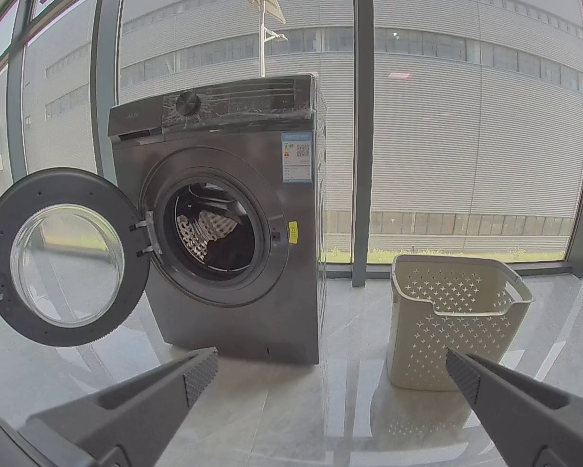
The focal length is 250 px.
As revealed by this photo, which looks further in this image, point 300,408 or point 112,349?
point 112,349

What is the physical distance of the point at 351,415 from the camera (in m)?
0.569

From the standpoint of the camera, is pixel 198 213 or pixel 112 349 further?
pixel 112 349

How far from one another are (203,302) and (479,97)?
4.596 ft

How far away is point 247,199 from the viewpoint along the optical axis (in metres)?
0.585

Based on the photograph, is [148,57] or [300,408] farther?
[148,57]

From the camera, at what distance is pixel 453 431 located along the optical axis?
448 mm

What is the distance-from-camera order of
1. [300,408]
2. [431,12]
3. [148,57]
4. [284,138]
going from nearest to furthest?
[284,138], [300,408], [431,12], [148,57]

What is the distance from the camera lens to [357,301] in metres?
1.062

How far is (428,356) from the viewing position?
1.786 ft

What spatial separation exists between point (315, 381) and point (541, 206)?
4.781 ft

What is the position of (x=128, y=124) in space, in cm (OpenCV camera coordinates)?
(-44.1, -28.0, 56.3)

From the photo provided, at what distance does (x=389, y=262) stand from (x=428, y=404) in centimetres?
76.5

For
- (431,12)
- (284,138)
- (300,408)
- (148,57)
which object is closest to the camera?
(284,138)

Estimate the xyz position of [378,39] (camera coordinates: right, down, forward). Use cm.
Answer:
(34.1, -82.4, 81.9)

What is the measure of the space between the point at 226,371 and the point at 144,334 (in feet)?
1.405

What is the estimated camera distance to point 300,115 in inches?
18.86

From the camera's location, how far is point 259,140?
519mm

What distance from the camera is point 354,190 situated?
105.2 centimetres

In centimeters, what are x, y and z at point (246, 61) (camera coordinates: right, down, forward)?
(-23.5, -81.7, 102.8)

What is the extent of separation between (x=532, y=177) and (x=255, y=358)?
5.092ft

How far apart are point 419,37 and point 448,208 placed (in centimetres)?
81.9

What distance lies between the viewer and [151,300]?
2.543ft
